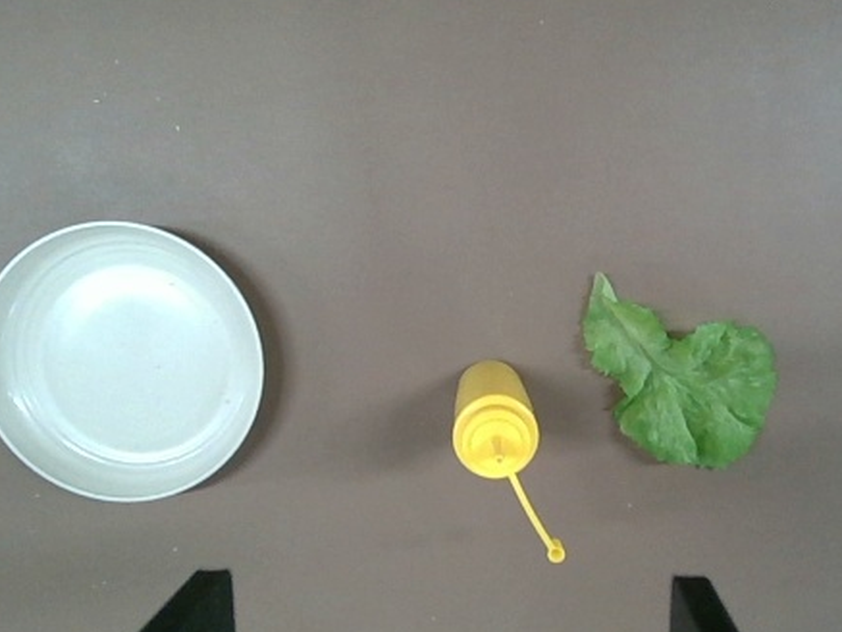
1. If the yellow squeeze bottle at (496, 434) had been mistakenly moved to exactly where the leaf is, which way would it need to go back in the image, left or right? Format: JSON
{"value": "left"}
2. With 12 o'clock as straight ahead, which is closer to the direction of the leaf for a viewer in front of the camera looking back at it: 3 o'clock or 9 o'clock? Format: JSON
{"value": "9 o'clock"}
